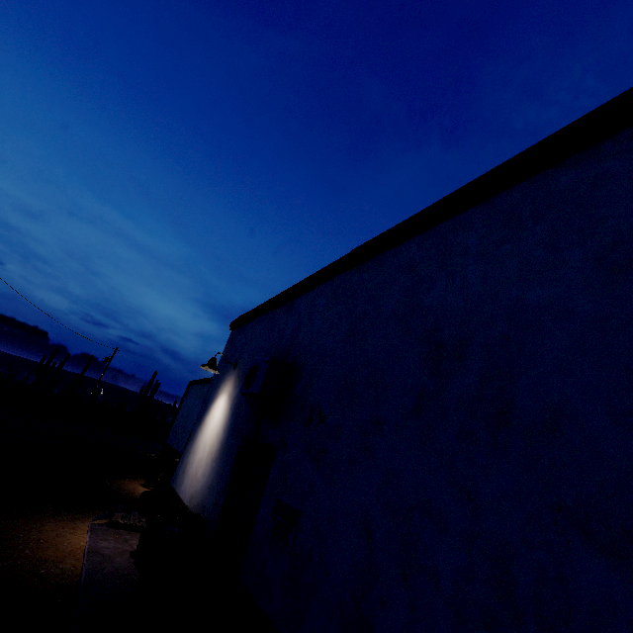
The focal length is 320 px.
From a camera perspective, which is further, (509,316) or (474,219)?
(474,219)

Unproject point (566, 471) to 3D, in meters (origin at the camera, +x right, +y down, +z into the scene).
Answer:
(1.31, 0.81, 1.66)

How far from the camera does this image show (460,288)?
2.79 meters

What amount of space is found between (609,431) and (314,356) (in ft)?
10.5

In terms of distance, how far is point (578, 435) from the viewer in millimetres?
1683

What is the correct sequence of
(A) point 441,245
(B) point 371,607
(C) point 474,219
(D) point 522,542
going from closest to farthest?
(D) point 522,542 < (B) point 371,607 < (C) point 474,219 < (A) point 441,245

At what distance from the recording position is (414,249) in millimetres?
3582

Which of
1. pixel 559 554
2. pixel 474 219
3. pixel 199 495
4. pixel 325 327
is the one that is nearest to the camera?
pixel 559 554

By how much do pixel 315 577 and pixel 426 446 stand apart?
5.07 feet

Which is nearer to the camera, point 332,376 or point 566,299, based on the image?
point 566,299

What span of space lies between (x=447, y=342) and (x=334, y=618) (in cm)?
229

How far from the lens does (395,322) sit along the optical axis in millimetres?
3309

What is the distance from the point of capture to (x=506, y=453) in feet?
6.31

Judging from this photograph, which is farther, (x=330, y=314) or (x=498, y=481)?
(x=330, y=314)

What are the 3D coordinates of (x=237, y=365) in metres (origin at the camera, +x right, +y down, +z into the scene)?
(-1.77, 1.10, 7.13)

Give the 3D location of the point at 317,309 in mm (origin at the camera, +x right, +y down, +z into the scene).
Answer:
(23, -117, 4988)

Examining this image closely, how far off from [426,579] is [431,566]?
0.08 m

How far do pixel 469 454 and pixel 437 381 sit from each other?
60cm

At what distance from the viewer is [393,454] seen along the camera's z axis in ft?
8.54

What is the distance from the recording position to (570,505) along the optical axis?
159 centimetres

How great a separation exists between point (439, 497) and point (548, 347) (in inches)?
47.6

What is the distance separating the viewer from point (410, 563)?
82.9 inches

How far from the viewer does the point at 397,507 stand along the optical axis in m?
2.36
